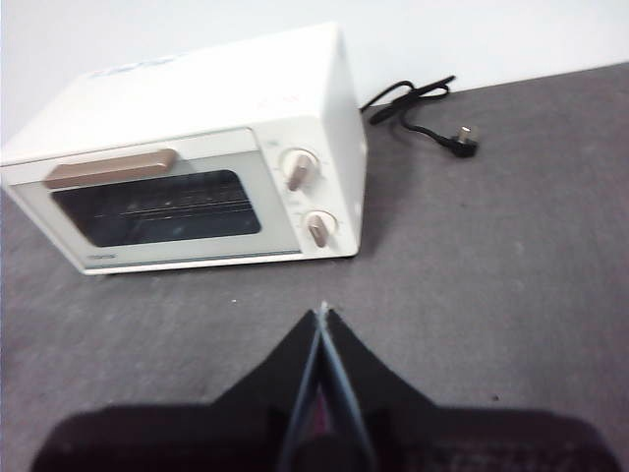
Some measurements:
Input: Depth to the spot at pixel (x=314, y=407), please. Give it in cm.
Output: Its depth is about 12.0 centimeters.
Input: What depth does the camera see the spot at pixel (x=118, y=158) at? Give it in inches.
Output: Somewhere near 16.6 inches.
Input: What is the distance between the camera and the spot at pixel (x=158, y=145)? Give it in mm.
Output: Depth: 411 millimeters.
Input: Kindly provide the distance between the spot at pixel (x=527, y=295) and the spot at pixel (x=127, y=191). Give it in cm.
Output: 43.0 centimeters or so.
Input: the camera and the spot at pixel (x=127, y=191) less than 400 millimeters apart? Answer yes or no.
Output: No
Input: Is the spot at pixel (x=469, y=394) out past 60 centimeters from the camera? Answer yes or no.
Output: No
